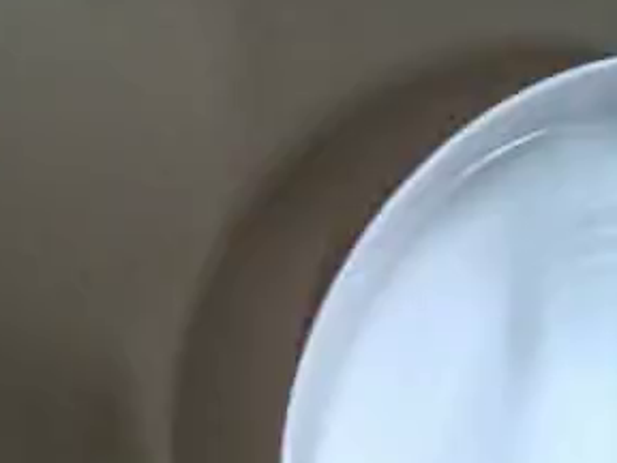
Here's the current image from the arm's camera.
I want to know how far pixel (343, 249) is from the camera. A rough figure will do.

Estimated at 191 mm.

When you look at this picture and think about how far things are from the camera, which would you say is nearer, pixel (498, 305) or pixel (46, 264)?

Pixel (46, 264) is nearer the lens.

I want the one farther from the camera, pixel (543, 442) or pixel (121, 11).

Pixel (543, 442) is deeper.

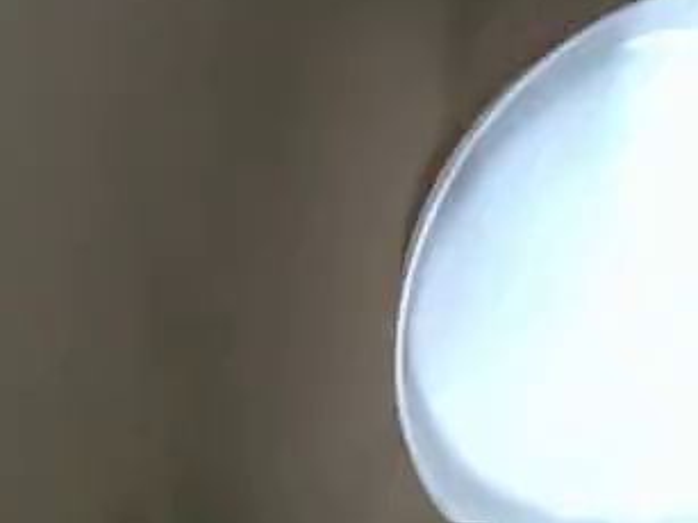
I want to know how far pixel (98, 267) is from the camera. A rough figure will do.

Estimated at 225 mm.

